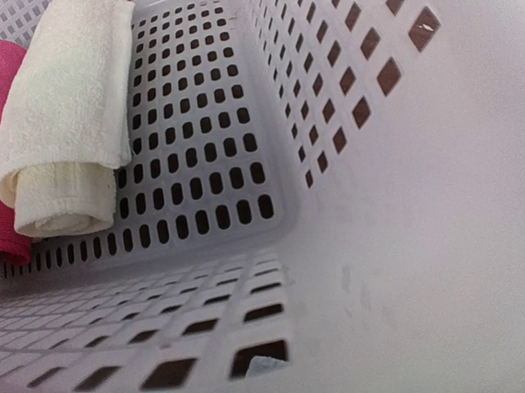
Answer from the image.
The camera sees the towel @ 88,69 at a depth of 10 centimeters.
In the wrist camera view, aligning the jaws with the towel @ 88,69 takes a move of 9 centimeters left and 10 centimeters up.
